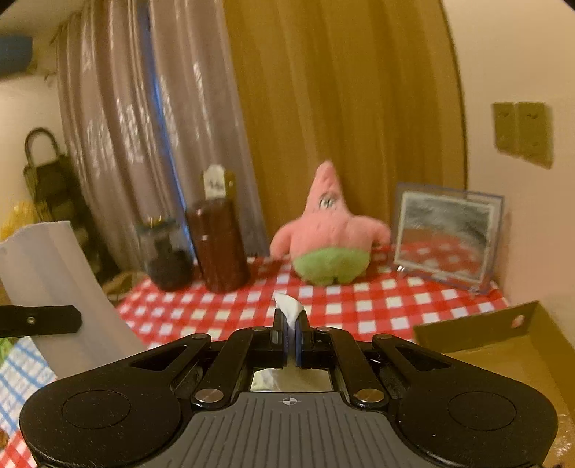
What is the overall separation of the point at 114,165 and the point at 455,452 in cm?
213.4

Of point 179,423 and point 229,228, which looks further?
point 229,228

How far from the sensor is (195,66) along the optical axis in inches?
51.78

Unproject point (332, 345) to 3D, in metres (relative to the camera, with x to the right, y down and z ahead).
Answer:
(0.016, 0.038, 0.088)

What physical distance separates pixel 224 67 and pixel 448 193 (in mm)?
1393

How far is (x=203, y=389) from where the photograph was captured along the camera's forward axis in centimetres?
5.7

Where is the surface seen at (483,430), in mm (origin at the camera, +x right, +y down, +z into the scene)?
(39, 38, 33)

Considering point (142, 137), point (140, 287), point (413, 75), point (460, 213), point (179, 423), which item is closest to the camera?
point (179, 423)

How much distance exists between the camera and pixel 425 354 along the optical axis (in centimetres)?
7.5

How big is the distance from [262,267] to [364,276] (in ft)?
0.824

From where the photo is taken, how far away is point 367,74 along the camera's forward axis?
0.503 meters

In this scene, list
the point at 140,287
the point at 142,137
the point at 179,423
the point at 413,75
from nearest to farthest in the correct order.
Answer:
1. the point at 179,423
2. the point at 413,75
3. the point at 140,287
4. the point at 142,137

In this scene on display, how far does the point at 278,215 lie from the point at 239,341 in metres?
0.587

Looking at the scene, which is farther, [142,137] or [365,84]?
[142,137]

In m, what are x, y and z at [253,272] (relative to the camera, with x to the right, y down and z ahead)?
(-0.082, 0.091, 0.651)

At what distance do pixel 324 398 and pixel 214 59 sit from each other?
5.519 feet

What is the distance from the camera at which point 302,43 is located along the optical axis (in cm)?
49.7

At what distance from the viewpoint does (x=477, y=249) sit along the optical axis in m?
0.400

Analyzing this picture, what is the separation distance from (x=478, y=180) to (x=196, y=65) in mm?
1517

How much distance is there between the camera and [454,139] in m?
0.517

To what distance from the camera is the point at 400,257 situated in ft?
1.711

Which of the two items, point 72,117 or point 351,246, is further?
point 72,117

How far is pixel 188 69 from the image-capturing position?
1.338 meters
